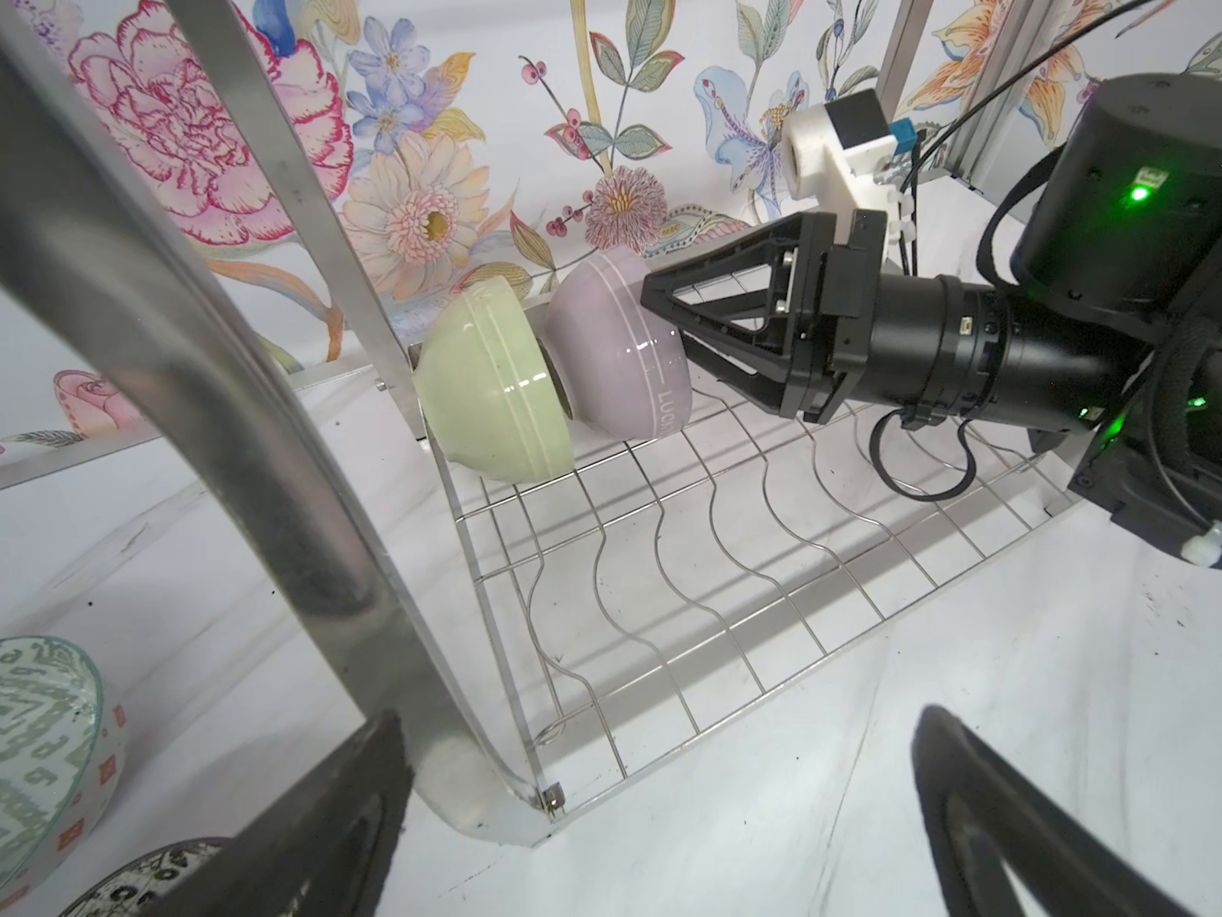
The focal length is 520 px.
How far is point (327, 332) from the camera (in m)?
0.447
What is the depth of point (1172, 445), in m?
0.179
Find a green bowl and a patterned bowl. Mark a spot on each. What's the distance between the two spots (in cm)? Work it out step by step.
Green bowl: pixel (483, 383), depth ≈ 25.5 cm
Patterned bowl: pixel (56, 743), depth ≈ 26.3 cm
Gap in the image plane ≈ 28.0 cm
Depth gap = 26.3 − 25.5 = 0.8 cm
Straight-line distance = √(gap in the image plane² + depth gap²) = √(28.0² + 0.8²) = 28.0 cm
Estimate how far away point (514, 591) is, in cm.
32.4
